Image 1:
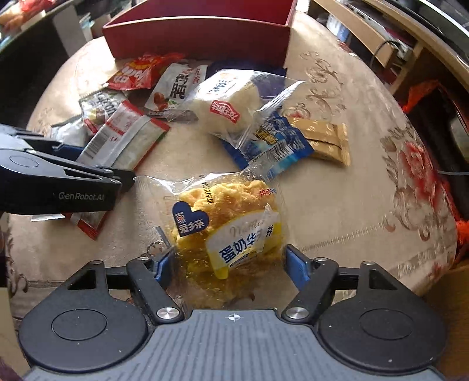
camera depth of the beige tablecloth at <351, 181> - 7.5 inches
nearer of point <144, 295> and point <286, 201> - Point <144, 295>
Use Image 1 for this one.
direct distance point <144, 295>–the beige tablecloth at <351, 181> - 7.7 inches
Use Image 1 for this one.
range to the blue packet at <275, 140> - 7.2 inches
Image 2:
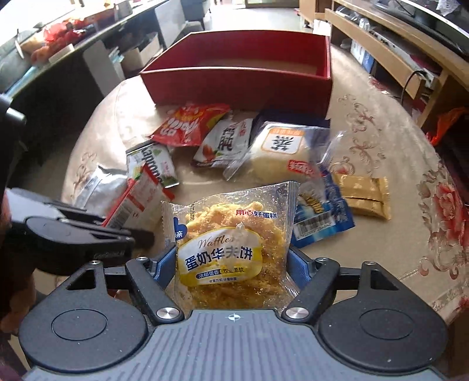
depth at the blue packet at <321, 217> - 7.5 inches
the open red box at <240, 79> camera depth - 9.8 inches
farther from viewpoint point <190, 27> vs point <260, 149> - Point <190, 27>
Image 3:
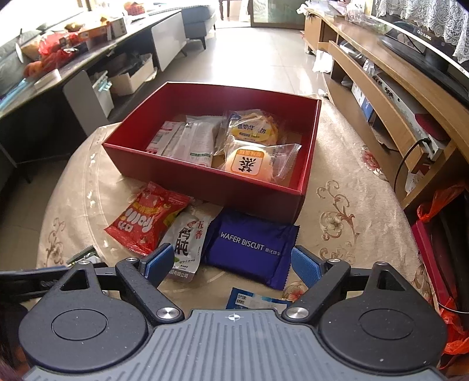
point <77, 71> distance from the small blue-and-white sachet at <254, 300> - 26.7 inches
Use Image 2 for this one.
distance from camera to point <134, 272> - 3.1 inches
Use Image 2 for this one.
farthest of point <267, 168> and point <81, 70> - Point <81, 70>
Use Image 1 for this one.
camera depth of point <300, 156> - 7.3 inches
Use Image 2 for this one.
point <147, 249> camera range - 7.9 inches
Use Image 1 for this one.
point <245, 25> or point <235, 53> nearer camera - Point <245, 25>
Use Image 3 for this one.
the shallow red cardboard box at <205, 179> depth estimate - 9.4 inches
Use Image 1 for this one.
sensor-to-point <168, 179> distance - 7.4 inches
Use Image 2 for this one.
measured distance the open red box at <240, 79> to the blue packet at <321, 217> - 7.6 inches
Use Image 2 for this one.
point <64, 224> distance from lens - 4.5 inches
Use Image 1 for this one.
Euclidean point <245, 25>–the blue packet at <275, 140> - 6.0 inches
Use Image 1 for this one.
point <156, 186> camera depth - 7.3 inches
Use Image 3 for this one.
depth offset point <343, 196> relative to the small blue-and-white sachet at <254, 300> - 2.7 inches
